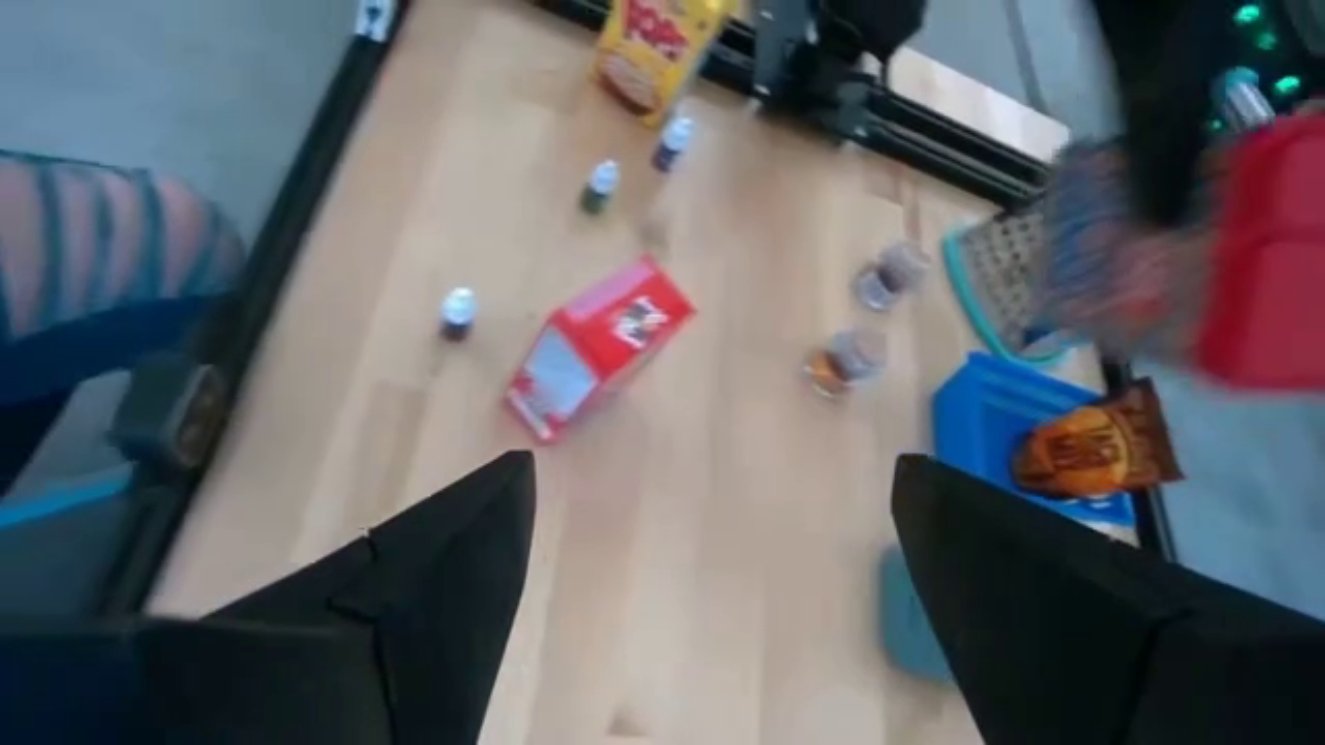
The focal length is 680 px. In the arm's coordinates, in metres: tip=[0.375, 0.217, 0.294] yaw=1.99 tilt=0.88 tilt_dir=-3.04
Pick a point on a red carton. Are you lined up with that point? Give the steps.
Red carton: at (605, 332)
Spot straight below the gripper: (485, 636)
Error right in the image ≈ 0.029 m
Error up in the image ≈ 0.131 m
Image right, in the arm's axes = (cos(yaw), sin(yaw)) = (cos(1.99), sin(1.99)) = (-0.407, 0.913)
Image up, in the arm's axes = (-sin(yaw), cos(yaw)) = (-0.913, -0.407)
Move = error right × image right + error up × image up = 0.029 × (-0.407, 0.913) + 0.131 × (-0.913, -0.407) = (-0.131, -0.027) m
Goal = tip + move = (0.375, 0.217) + (-0.131, -0.027) = (0.244, 0.190) m
Length of the move = √((-0.131)² + (-0.027)²) = 0.134 m
Lined up (within 0.02 m)? 0.134 ≥ 0.02, so no
